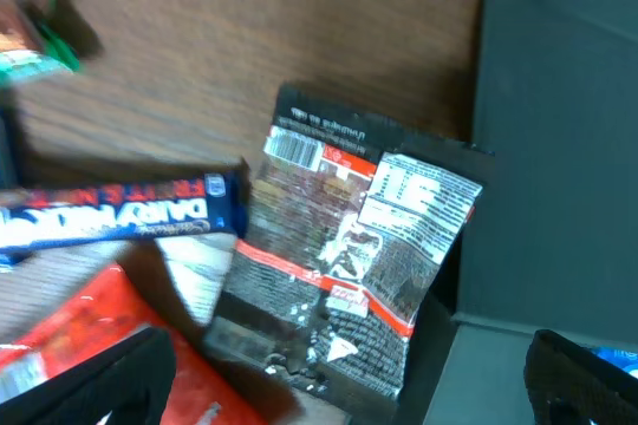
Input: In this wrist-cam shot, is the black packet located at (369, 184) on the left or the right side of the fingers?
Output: right
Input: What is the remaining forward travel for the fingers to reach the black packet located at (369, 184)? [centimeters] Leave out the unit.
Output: 10.8
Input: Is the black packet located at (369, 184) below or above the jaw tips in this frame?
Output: above
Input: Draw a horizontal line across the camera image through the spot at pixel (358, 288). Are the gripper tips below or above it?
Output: below
